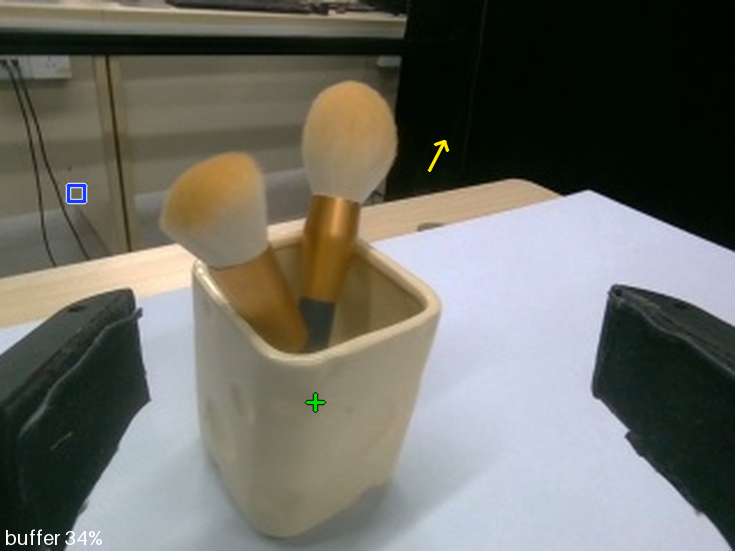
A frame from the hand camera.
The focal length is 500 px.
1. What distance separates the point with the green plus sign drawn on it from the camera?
16.9 centimeters
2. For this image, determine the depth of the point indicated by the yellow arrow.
149.1 centimeters
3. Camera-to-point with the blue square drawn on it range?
127.0 centimeters
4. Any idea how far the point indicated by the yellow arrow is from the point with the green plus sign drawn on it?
141.3 centimeters
